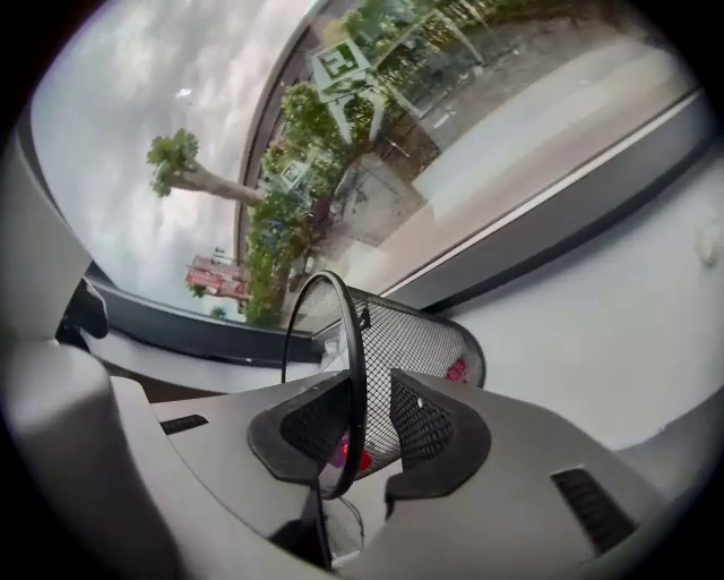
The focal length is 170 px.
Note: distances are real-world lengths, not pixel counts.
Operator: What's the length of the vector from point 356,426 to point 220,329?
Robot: Roughly 676 millimeters
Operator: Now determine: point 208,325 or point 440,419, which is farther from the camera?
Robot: Point 208,325
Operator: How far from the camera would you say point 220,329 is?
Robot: Roughly 511 millimeters
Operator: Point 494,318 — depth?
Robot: Roughly 240 millimeters
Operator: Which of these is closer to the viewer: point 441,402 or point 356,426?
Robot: Point 441,402
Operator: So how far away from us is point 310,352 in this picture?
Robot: Roughly 717 millimeters
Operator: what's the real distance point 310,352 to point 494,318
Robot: Roughly 700 millimeters
